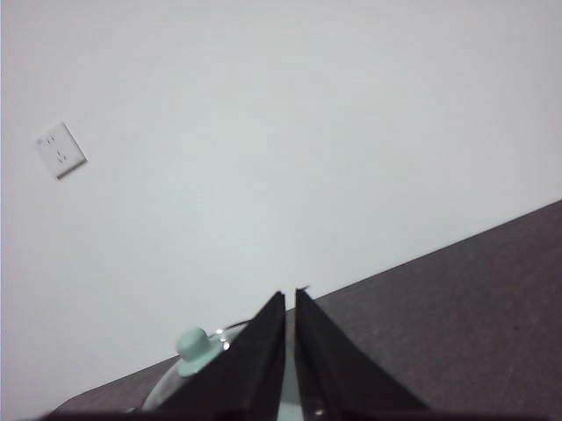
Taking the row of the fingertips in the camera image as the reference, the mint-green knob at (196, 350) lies below it.
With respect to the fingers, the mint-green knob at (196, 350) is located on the left.
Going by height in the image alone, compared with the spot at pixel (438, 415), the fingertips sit higher.
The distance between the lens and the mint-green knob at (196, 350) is 38.0 cm.
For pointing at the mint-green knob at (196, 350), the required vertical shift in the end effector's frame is down.
